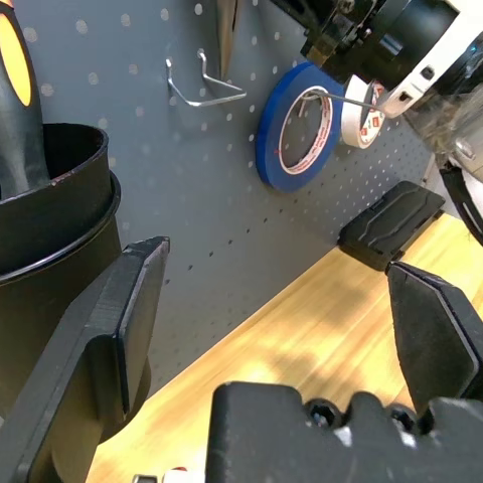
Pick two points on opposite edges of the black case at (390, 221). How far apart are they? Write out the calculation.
Actual span ≈ 7.2 cm
Edge pixels: (374, 205), (411, 242)
Span in pixels = √((411 - 374)² + (242 - 205)²) = 52 px
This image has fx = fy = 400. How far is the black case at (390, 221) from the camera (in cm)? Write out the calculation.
Distance = focal length × actual span / span in pixels = 400 × 7.2 / 52 = 55.4 cm
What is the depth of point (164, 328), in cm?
33.2
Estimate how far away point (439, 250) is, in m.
0.544
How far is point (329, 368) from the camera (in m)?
0.417
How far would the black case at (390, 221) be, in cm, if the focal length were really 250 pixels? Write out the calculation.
Distance = focal length × actual span / span in pixels = 250 × 7.2 / 52 = 34.6 cm
